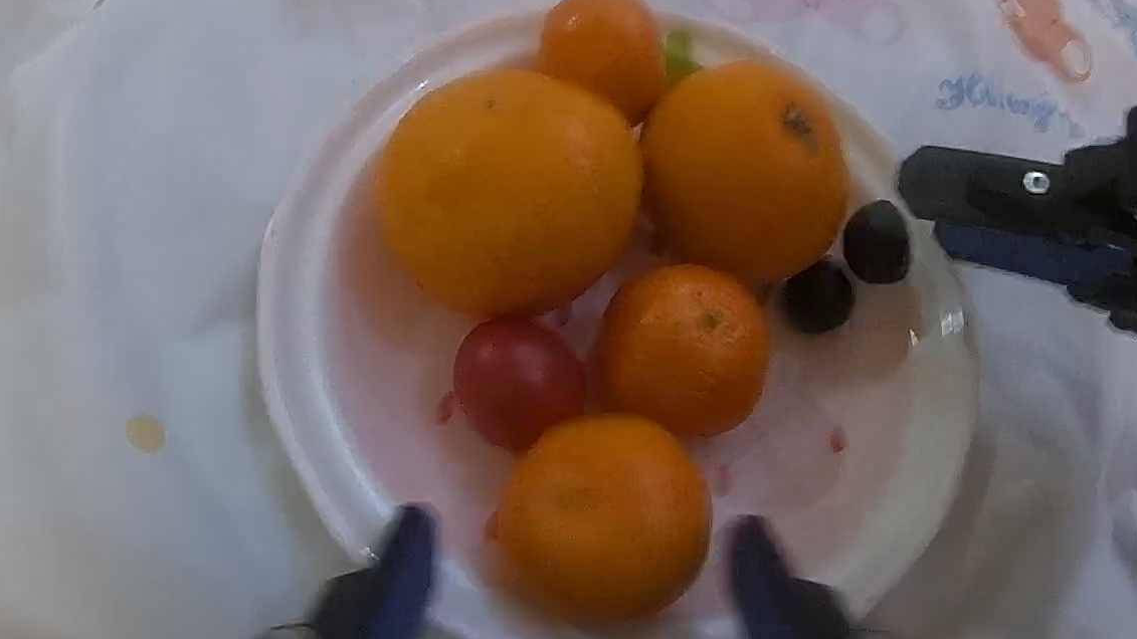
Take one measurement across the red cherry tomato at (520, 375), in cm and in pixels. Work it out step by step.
True size ≈ 3.0 cm
Opposite edges: (468, 423), (563, 337)
Apparent size = √((563 - 468)² + (423 - 337)²) = 128 px
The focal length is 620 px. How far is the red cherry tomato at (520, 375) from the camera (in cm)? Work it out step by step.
Distance = focal length · true size / apparent size = 620 · 3.0 / 128 = 14.5 cm
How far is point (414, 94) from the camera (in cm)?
16.0
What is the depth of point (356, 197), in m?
0.15
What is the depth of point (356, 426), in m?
0.14
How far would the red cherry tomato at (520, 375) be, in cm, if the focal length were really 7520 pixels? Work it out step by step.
Distance = focal length · true size / apparent size = 7520 · 3.0 / 128 = 176.2 cm
